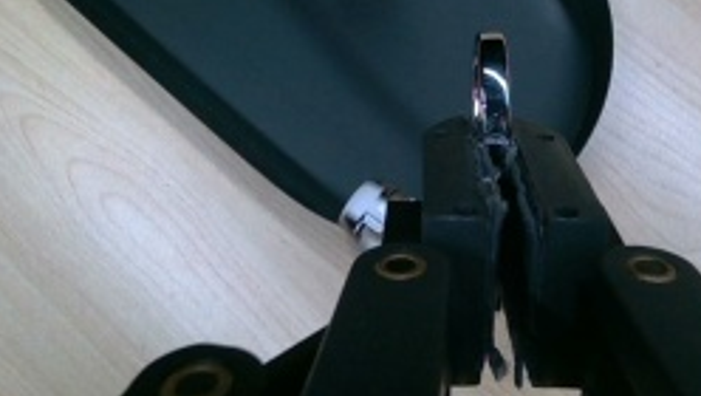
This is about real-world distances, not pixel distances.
What is the Euclidean distance between point x=609, y=162 and point x=634, y=363?
Answer: 20.4 cm
Which of point x=634, y=363 and point x=609, y=162 is at the front, depth-wise?
Answer: point x=634, y=363
what is distance of point x=397, y=312 to the camera
Answer: 6.7 cm
Which has the larger depth value, point x=360, y=298 or point x=459, y=12?
Answer: point x=459, y=12
Say how far point x=459, y=12 is from point x=360, y=298.
Answer: 21.3 cm
